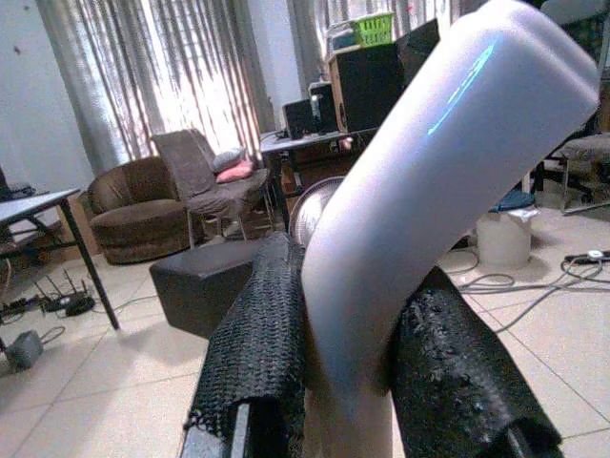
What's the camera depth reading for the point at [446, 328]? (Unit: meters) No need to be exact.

0.06

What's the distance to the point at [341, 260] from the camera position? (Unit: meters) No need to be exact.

0.07

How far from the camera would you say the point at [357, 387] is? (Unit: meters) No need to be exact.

0.07

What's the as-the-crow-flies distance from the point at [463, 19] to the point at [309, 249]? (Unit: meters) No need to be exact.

0.05

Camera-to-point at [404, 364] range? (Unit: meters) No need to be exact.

0.06

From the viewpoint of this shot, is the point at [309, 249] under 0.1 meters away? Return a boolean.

True

